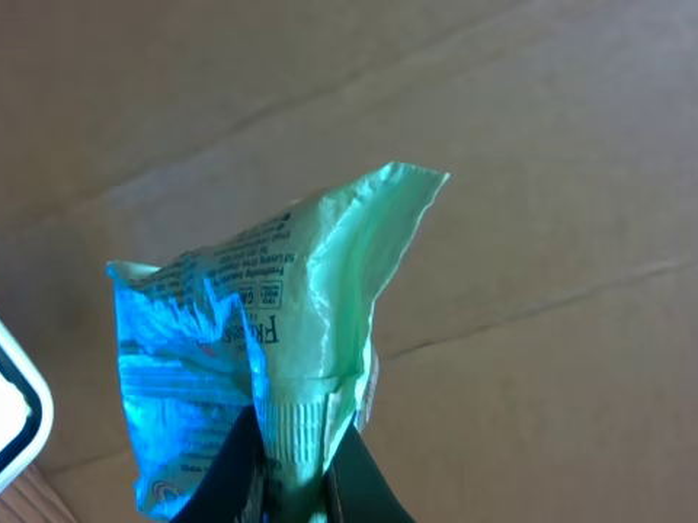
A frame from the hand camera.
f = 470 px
* **distance camera to pixel (540, 223):** 24 cm.
* **pixel (576, 500) depth (from camera):** 30 cm.
* **dist pixel (284, 449) to pixel (540, 223):** 20 cm.
* **viewer distance to pixel (578, 384):** 27 cm.
* **camera range to pixel (284, 449):** 7 cm.
